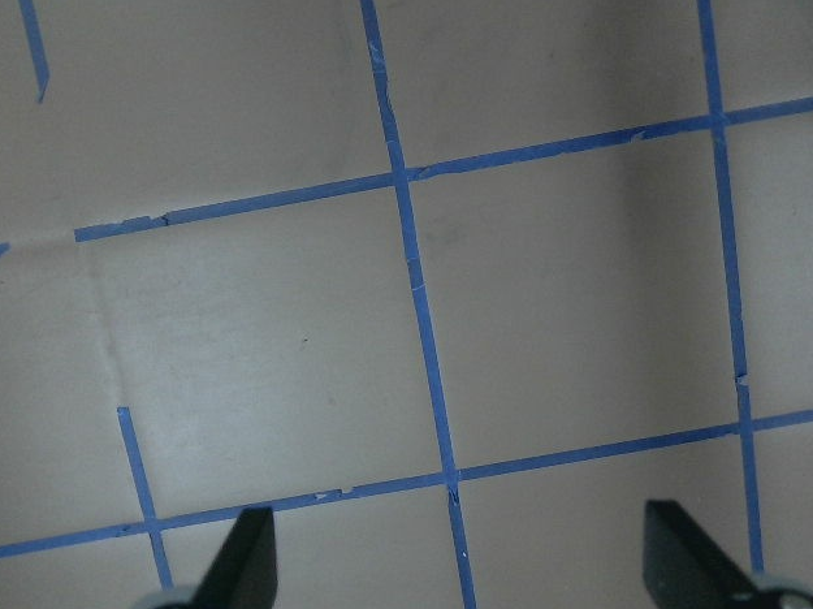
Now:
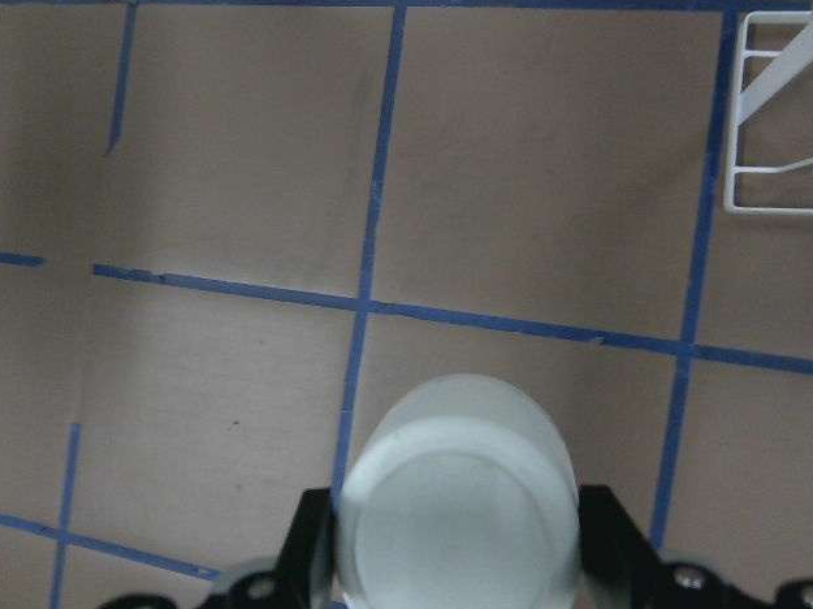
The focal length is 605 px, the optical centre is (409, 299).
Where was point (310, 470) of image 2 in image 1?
[400, 359]
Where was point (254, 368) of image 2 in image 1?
[305, 280]
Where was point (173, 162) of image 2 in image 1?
[130, 85]
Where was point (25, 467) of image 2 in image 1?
[78, 475]
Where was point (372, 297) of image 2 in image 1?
[407, 165]
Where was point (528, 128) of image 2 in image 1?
out of view
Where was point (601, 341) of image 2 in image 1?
[642, 136]
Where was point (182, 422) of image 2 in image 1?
[245, 361]
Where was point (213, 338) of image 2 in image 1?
[249, 264]
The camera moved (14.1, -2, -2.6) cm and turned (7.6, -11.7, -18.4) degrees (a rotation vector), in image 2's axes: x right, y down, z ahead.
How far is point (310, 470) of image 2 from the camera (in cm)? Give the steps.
In image 1: (400, 359)
Lens distortion: small
Without the rotation = (400, 359) rotated by (-7.6, 11.7, 18.4) degrees = (492, 456)
Disparity in x = 492 − 310 = 182 px
Pixels from centre = 492 − 409 = 83 px
Depth = (focal length × move right − pixels from centre × move ahead) / disparity = (605 × 14.1 − 83 × (-2.6)) / 182 = (8530.5 − (-215.8)) / 182 = 8746.3 / 182 = 48.1 cm
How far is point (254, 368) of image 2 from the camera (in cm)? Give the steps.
In image 1: (305, 280)
Lens distortion: small
Without the rotation = (305, 280) rotated by (-7.6, 11.7, 18.4) degrees = (426, 347)
Disparity in x = 426 − 254 = 172 px
Pixels from centre = 426 − 409 = 17 px
Depth = (focal length × move right − pixels from centre × move ahead) / disparity = (605 × 14.1 − 17 × (-2.6)) / 172 = (8530.5 − (-44.2)) / 172 = 8574.7 / 172 = 49.9 cm
